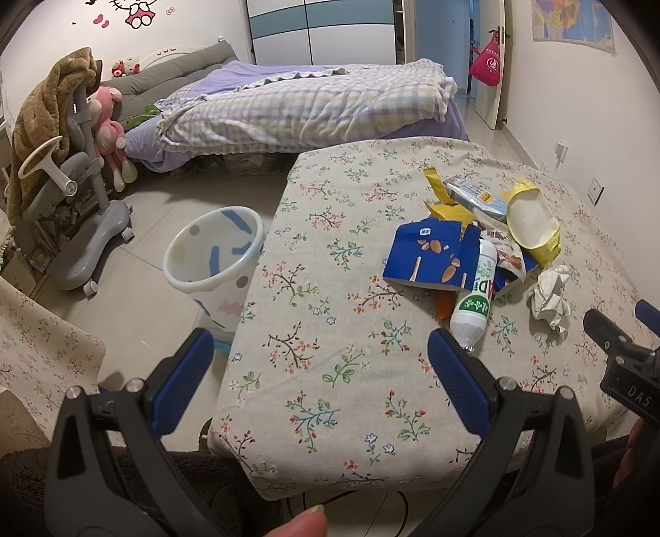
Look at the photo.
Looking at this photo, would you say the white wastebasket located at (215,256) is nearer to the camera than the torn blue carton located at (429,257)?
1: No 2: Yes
1: No
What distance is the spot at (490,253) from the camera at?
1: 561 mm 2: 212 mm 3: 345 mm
2: 212 mm
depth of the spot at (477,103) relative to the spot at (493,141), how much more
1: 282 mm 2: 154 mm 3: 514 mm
3: 514 mm
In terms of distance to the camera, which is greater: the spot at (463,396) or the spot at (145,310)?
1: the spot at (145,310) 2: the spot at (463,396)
1: the spot at (145,310)
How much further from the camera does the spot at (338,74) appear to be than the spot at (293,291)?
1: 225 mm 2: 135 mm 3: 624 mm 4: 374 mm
3: 624 mm
